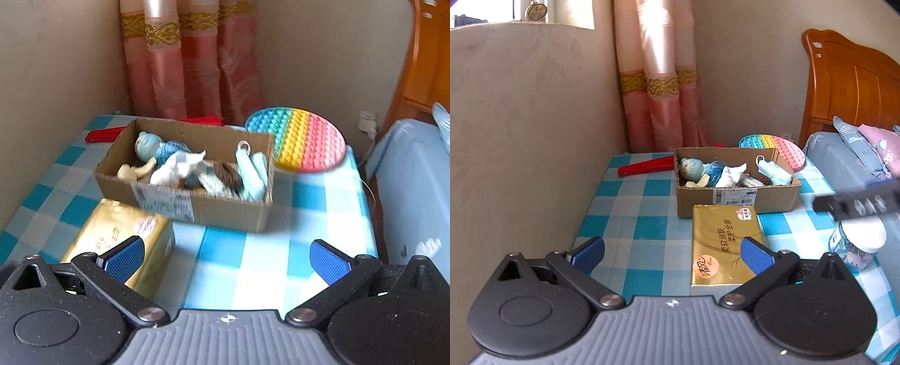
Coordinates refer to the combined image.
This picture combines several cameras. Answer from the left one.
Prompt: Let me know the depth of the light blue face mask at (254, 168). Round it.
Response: Approx. 32 cm.

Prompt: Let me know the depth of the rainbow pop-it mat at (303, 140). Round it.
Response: Approx. 45 cm.

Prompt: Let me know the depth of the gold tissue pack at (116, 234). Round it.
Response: Approx. 25 cm.

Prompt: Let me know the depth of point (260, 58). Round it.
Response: Approx. 100 cm.

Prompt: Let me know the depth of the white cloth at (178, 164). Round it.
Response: Approx. 33 cm.

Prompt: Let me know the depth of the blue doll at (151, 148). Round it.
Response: Approx. 37 cm.

